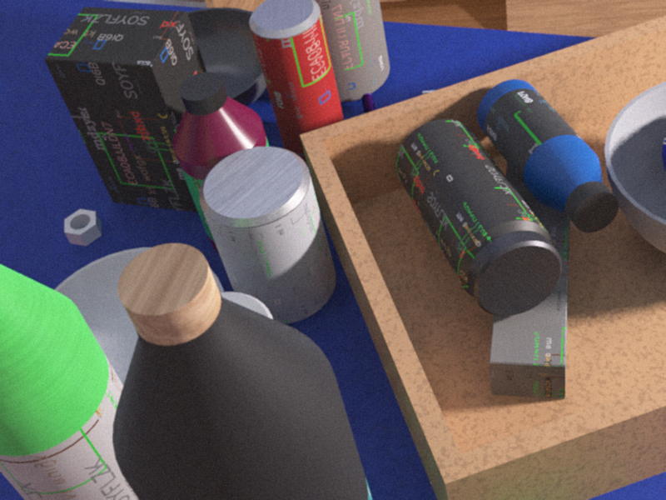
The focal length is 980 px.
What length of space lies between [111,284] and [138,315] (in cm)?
43.2

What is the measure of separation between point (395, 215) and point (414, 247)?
0.122 ft

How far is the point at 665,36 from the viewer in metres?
0.725

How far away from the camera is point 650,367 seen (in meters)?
0.616

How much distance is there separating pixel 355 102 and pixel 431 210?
9.15 inches

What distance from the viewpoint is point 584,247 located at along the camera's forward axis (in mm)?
689

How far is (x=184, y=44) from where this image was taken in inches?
28.03

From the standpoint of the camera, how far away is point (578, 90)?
2.423 feet

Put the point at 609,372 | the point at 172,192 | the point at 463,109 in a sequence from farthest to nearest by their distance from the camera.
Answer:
1. the point at 172,192
2. the point at 463,109
3. the point at 609,372

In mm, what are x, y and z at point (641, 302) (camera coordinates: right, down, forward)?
(205, 35, 649)

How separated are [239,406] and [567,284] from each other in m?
0.347

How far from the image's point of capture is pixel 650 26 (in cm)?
72.4

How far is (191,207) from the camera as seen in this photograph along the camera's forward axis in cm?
78.1

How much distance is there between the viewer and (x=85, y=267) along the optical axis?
720 mm

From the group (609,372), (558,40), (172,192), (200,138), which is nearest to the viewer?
(609,372)

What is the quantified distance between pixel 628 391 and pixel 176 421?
1.200ft

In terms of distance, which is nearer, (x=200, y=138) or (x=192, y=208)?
(x=200, y=138)

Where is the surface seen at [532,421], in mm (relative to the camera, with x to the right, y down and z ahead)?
(123, 106, 605)

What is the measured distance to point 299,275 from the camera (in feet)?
2.152

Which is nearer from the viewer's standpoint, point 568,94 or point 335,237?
point 335,237

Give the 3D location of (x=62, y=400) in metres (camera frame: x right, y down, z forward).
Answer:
(-0.128, 0.071, 0.460)

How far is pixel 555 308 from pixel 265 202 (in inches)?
7.65

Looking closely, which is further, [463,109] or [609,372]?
[463,109]
